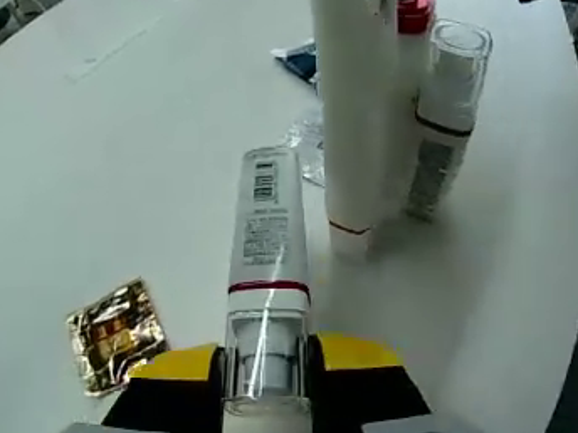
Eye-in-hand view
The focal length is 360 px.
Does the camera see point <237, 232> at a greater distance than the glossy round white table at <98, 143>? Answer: no
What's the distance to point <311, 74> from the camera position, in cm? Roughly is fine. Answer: 30 cm or so.
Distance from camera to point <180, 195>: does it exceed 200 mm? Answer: yes
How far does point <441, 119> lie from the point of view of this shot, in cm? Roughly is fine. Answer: It's 14 cm away.
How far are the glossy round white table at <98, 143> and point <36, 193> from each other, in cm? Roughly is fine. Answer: Close to 8 cm.
